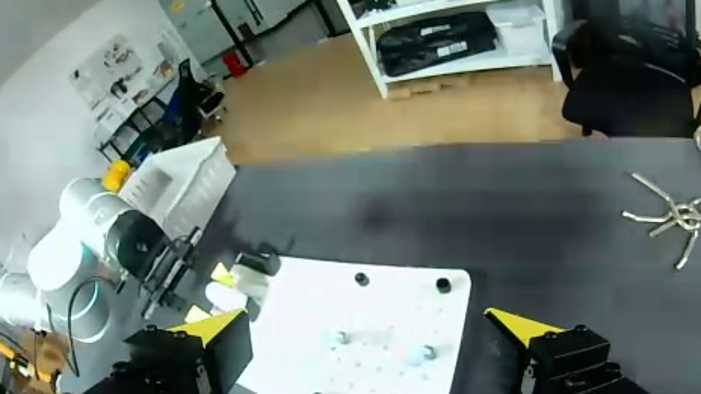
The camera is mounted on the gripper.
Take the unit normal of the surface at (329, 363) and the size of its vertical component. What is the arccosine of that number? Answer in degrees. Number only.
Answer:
0
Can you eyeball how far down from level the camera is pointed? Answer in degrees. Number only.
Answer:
40
